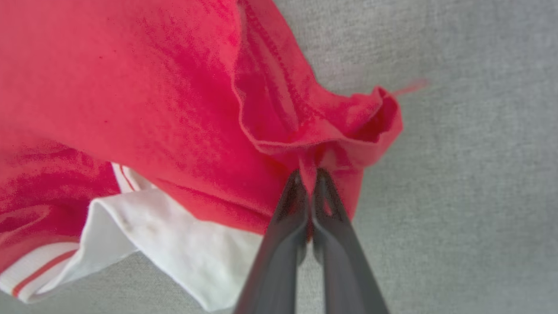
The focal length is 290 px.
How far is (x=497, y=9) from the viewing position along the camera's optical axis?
106mm

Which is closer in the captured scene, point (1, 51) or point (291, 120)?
point (291, 120)

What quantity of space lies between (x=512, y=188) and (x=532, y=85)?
44 mm

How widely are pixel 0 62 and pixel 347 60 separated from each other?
17.7cm

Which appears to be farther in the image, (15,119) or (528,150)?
(15,119)

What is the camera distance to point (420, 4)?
112 millimetres

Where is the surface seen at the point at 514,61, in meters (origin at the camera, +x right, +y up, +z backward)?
(0.096, 0.039, -0.107)

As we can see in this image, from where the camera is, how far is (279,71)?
12.2cm

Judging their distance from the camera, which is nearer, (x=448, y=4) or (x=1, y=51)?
(x=448, y=4)

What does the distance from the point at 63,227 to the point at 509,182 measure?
0.23 meters

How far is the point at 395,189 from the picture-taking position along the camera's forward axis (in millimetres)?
128

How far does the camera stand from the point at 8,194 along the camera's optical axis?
176 mm

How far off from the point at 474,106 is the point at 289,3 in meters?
0.09

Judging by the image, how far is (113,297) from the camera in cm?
20.4

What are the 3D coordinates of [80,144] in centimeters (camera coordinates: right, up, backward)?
(-9.8, 0.6, -14.9)

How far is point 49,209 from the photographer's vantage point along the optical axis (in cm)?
17.1

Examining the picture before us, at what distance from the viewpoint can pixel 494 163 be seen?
4.55 inches
